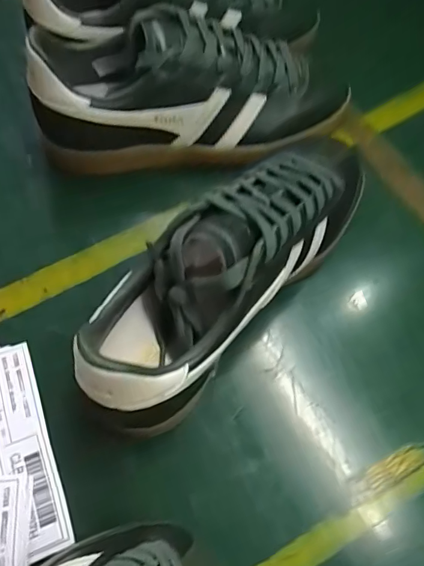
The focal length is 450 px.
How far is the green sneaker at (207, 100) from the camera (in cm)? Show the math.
Edges: (34, 116), (349, 87)
True span across the line of sight: about 24.9 cm
Span in the image = sqrt((349 - 34)^2 + (116 - 87)^2) = 316 px
Depth = focal length * true span / span in the image = 450 * 24.9 / 316 = 35.5 cm
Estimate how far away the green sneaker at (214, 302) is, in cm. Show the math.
Edges: (342, 143), (96, 418)
True span across the line of sight: about 23.7 cm
Span in the image = sqrt((342 - 96)^2 + (418 - 143)^2) = 369 px
Depth = focal length * true span / span in the image = 450 * 23.7 / 369 = 28.9 cm
